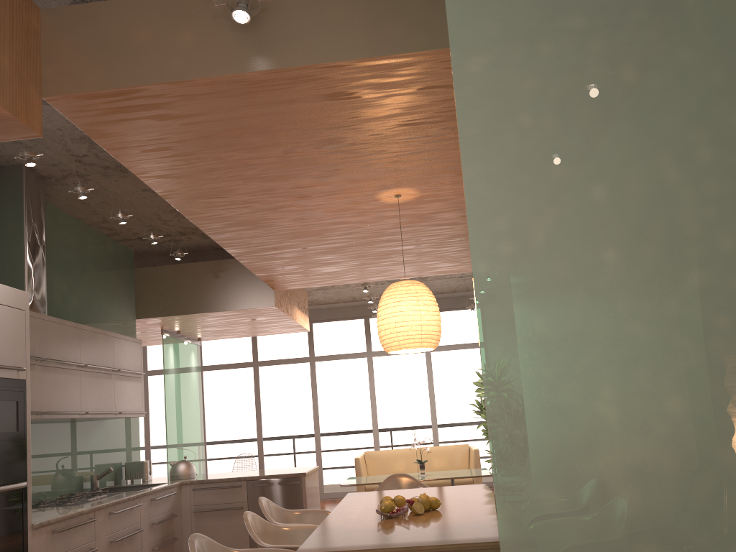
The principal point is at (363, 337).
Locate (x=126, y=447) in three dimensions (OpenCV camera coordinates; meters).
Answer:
(-2.42, 1.12, 6.48)

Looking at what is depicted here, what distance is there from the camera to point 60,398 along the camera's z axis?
15.4 feet

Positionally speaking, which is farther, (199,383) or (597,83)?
(199,383)

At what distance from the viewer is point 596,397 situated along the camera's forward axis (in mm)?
1292

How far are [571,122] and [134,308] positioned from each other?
6.34m

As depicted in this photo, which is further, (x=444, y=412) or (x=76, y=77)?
(x=444, y=412)

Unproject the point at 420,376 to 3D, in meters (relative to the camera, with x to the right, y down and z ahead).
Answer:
(0.98, 0.68, 11.01)

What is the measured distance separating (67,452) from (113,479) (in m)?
0.85

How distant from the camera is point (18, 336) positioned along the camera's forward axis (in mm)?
3733

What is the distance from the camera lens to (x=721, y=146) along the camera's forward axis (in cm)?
133

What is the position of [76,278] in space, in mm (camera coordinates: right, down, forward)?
(-2622, -540, 5799)

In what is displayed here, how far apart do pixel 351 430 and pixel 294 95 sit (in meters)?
8.64

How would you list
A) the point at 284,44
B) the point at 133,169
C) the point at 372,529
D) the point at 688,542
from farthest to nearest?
the point at 133,169 > the point at 372,529 > the point at 284,44 > the point at 688,542

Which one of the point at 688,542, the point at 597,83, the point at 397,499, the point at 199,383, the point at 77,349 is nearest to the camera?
the point at 688,542

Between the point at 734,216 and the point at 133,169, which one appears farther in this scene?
the point at 133,169

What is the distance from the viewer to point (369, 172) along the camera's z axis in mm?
3745

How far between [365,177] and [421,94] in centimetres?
98

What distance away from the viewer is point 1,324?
11.8ft

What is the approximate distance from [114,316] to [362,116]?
4.36 m

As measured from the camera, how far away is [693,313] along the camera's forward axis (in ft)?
4.25

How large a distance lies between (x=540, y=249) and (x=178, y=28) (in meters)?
2.04

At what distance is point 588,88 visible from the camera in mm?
1369

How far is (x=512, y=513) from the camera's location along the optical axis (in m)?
1.28
